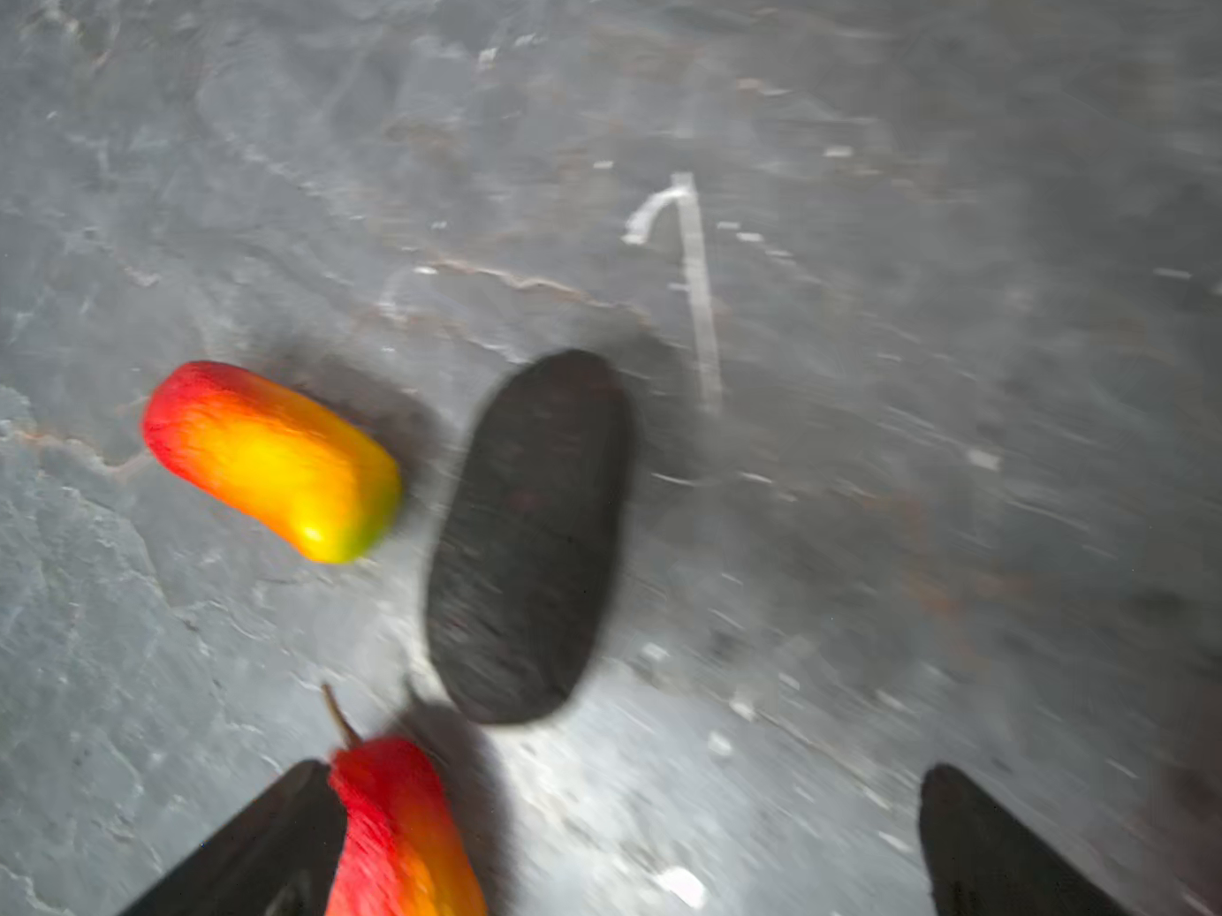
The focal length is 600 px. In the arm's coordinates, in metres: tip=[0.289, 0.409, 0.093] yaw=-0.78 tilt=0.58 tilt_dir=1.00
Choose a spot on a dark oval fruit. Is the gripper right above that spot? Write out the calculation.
Dark oval fruit: at (527, 552)
Where the gripper would land: (674, 661)
Offset right in the picture ≈ -0.030 m
Offset up in the picture ≈ 0.032 m
Picture right, in the arm's axes = (cos(yaw), sin(yaw)) = (cos(-0.78), sin(-0.78)) = (0.711, -0.703)
Picture up, in the arm's axes = (-sin(yaw), cos(yaw)) = (0.703, 0.711)
Move = offset right * picture right + offset up * picture up = -0.030 * (0.711, -0.703) + 0.032 * (0.703, 0.711) = (0.001, 0.044) m
Target = tip + move = (0.289, 0.409) + (0.001, 0.044) = (0.290, 0.453) m
Length of the move = sqrt(0.001^2 + 0.044^2) = 0.044 m
Lined up (within 0.02 m)? 0.044 >= 0.02, so no
